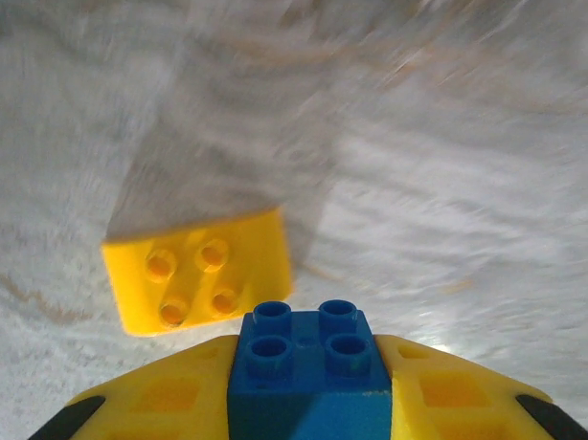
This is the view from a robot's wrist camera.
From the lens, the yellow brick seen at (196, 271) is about 12 cm away.
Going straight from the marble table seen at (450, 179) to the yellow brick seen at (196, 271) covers 10 cm.
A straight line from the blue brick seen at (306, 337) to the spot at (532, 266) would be 12 cm long.
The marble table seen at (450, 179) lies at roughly 14 cm from the camera.
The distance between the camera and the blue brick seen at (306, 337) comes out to 8 cm.
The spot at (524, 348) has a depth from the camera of 16 cm.
